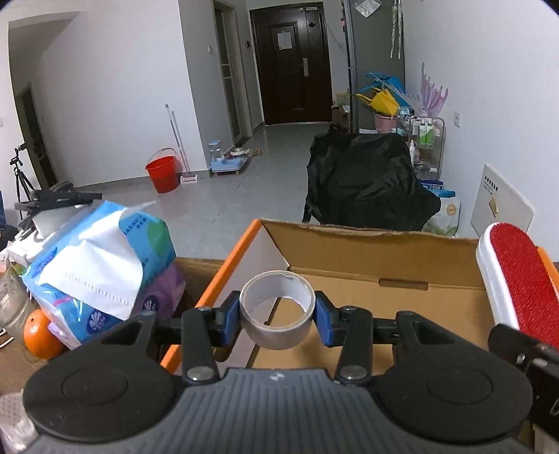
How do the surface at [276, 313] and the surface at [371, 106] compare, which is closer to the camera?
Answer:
the surface at [276, 313]
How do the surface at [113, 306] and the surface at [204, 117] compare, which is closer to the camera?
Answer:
the surface at [113, 306]
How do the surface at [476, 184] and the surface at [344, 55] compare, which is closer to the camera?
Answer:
the surface at [476, 184]
